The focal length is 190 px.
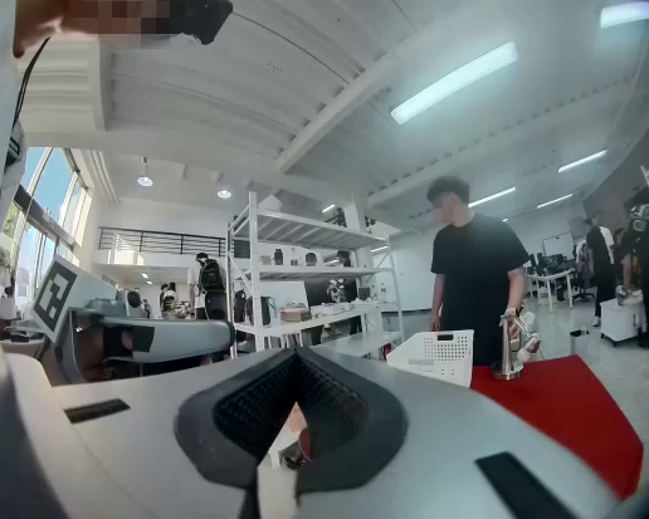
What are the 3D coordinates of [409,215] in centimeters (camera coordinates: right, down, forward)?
(227.7, -115.1, 484.7)

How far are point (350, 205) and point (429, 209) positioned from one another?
104.26 inches

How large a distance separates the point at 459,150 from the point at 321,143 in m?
2.120

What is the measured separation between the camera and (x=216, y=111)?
1.343 meters

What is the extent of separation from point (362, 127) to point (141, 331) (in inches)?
97.87

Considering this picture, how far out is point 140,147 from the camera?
45.12 inches

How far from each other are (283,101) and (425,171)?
2430 mm

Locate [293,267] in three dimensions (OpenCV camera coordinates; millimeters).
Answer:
(-239, 59, 1455)

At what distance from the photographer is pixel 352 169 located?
2707 millimetres

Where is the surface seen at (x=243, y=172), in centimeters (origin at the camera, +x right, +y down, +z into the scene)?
(-93.9, -103.4, 197.5)

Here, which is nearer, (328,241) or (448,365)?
(448,365)

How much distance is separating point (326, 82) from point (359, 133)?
0.811 meters

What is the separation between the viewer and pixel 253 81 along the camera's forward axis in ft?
3.804

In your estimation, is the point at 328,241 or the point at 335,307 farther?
the point at 328,241

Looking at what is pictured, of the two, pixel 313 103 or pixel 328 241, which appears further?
pixel 328 241

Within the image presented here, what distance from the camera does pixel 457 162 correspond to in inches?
95.30

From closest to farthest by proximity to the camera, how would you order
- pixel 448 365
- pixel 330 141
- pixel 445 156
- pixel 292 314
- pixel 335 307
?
1. pixel 448 365
2. pixel 292 314
3. pixel 335 307
4. pixel 330 141
5. pixel 445 156

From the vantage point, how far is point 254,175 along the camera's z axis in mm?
2063

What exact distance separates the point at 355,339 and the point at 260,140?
2672 mm

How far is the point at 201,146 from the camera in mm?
1577

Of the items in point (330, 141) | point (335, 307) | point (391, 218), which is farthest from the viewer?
point (391, 218)

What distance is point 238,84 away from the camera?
1.155 meters

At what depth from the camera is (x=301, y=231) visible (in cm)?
192.7
